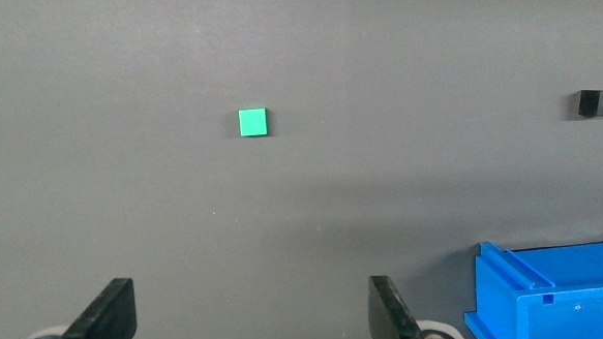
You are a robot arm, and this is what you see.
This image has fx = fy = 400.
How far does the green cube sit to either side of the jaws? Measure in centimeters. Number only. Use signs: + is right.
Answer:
-2.6
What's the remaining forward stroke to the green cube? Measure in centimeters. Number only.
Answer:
40.9
